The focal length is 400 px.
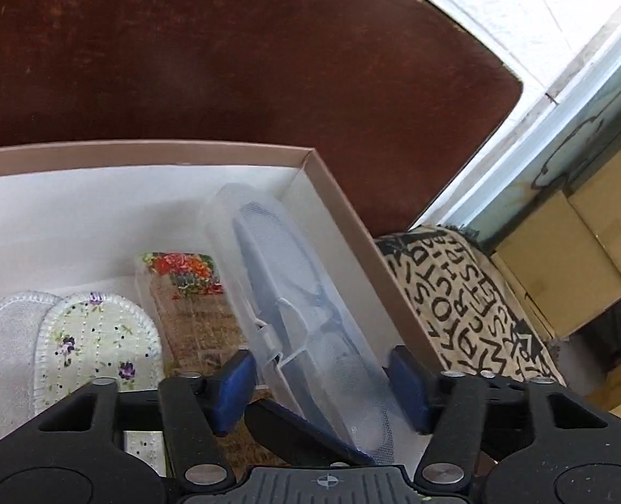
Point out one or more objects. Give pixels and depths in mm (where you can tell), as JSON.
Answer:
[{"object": "floral-topped packet", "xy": [190, 289], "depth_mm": 220}, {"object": "letter-print cloth", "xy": [470, 305], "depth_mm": 460}, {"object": "cardboard box", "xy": [341, 202], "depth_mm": 228}, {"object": "clear plastic case", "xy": [303, 321]}]

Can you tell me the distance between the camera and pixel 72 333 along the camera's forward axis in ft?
0.485

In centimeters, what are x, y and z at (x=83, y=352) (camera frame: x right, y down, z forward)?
(-9.6, 4.2, 14.7)

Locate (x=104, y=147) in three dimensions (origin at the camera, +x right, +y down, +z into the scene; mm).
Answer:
(-93, -47, 160)

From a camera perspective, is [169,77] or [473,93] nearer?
[169,77]

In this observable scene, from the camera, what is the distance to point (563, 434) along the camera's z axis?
0.062 meters

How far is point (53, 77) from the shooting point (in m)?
0.131

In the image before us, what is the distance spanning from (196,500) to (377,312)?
17.0 cm

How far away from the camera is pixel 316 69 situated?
0.211 m

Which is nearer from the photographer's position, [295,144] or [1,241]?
[1,241]

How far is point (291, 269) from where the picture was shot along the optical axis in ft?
0.535

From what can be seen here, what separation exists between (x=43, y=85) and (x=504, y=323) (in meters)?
0.528

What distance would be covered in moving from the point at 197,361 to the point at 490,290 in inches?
17.14

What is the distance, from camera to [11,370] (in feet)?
0.419

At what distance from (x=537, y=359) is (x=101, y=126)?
548 mm

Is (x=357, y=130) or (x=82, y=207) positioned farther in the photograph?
(x=357, y=130)

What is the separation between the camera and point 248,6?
6.18 inches

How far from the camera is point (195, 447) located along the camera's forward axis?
68mm
